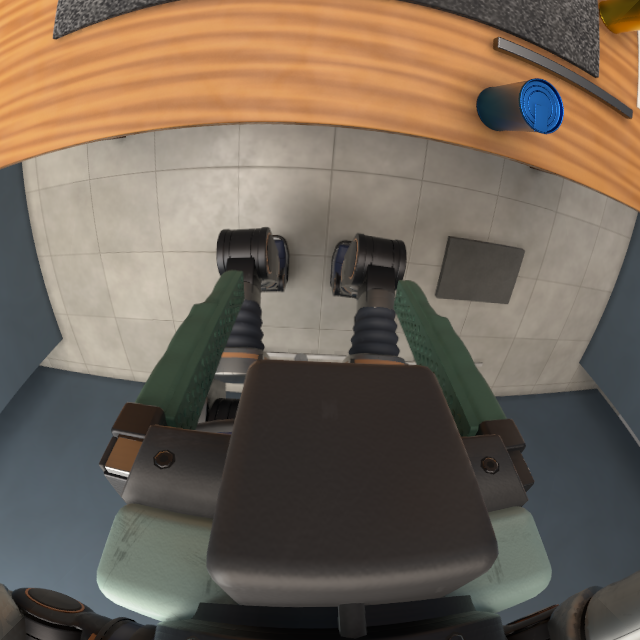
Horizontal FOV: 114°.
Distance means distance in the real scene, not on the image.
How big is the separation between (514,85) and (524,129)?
0.129 feet

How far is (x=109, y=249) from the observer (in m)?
1.053

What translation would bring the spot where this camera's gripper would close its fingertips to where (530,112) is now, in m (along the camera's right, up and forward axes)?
(0.166, 0.148, 0.010)

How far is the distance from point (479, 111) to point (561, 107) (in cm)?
8.7

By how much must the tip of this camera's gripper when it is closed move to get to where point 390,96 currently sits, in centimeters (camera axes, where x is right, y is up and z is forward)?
(6.4, 18.9, 7.3)

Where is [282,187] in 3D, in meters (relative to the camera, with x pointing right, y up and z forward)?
(-0.121, 0.426, 0.971)

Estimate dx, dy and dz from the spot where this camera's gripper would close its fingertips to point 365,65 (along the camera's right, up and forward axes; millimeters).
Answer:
(41, 214, 58)

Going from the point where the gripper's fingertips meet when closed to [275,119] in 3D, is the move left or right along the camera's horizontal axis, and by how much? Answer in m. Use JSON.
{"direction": "left", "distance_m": 0.041}

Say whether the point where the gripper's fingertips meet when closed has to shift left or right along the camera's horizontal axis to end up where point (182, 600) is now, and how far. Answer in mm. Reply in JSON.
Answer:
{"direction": "left", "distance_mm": 21}

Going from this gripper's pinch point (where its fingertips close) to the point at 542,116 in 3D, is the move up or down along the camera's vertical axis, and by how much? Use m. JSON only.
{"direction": "up", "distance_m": 0.146}

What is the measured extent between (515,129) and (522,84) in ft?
0.159

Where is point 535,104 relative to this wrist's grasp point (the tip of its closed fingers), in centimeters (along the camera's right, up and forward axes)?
(17.0, 15.4, 0.5)

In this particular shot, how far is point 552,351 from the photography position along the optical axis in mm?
1344

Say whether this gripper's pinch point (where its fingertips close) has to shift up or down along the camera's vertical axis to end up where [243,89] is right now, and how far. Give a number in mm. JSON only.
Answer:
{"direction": "up", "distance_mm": 195}

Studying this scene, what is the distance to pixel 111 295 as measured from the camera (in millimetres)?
1158

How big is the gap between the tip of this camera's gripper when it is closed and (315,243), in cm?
93.7

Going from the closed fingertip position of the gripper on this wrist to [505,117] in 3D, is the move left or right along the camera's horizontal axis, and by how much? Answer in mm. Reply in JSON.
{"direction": "right", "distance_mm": 158}

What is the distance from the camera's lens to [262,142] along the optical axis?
891mm

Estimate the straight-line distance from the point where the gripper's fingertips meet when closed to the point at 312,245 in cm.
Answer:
94.0

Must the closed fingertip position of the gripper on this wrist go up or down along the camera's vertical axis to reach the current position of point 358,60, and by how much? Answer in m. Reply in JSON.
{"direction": "up", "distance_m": 0.218}
